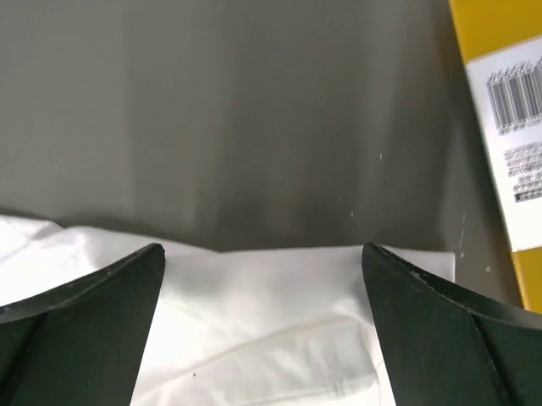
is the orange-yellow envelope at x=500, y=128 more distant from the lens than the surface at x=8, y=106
no
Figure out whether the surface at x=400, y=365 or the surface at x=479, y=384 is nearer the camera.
The surface at x=479, y=384 sits closer.
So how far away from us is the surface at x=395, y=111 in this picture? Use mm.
Its depth is about 140mm.
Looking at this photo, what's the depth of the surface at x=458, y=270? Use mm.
145mm.
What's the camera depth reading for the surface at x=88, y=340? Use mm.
I'd estimate 86mm.
